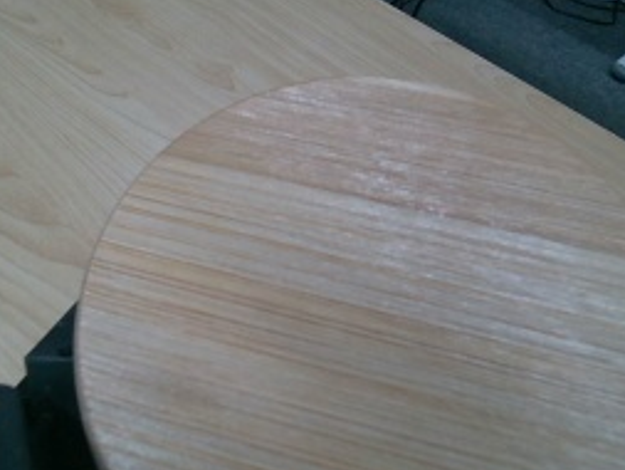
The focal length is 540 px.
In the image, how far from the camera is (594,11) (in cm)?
163.2

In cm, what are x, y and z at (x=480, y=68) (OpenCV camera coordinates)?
(13.7, -13.6, 44.3)

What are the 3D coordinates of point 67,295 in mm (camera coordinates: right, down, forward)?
(-134, 33, 289)

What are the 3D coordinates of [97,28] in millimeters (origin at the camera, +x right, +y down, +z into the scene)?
(-170, -163, 423)

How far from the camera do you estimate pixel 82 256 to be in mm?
304

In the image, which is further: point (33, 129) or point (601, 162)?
point (601, 162)

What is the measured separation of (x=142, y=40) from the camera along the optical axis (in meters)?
0.42

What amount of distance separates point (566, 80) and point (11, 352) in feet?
4.90

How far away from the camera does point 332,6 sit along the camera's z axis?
0.47m

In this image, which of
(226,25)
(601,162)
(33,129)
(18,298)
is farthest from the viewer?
(226,25)

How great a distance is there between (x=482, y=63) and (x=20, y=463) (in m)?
0.46

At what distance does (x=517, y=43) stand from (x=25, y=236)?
1.50 m

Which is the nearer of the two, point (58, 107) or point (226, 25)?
point (58, 107)

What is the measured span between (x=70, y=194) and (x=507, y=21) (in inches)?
60.37

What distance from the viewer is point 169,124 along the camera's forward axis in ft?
1.22

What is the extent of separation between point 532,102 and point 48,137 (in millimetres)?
356

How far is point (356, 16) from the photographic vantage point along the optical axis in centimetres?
46.6

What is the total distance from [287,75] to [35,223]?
0.21 m

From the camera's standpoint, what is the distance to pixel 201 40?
426 millimetres

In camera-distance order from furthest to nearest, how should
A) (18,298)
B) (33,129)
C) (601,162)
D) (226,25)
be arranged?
(226,25) > (601,162) > (33,129) > (18,298)

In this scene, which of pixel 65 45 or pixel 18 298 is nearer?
pixel 18 298

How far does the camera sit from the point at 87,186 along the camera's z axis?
33.4 centimetres

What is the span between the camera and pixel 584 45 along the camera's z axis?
152.5 cm
